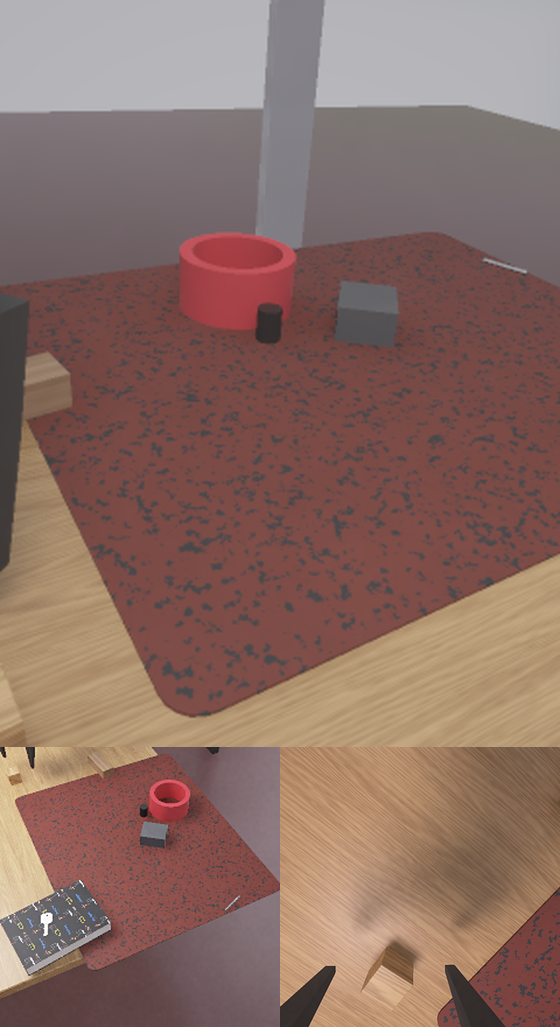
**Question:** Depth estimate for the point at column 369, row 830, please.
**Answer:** 0.169 meters

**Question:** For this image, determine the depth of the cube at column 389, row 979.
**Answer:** 0.161 meters

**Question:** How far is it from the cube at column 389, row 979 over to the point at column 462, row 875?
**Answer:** 0.107 meters

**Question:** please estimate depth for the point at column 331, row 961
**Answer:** 0.191 meters

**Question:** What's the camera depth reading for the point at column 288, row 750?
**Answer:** 0.155 meters

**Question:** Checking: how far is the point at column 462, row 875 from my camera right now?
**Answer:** 0.178 meters

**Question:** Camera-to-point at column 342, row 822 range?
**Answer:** 0.167 meters

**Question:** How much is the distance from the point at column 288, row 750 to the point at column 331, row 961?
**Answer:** 0.185 meters

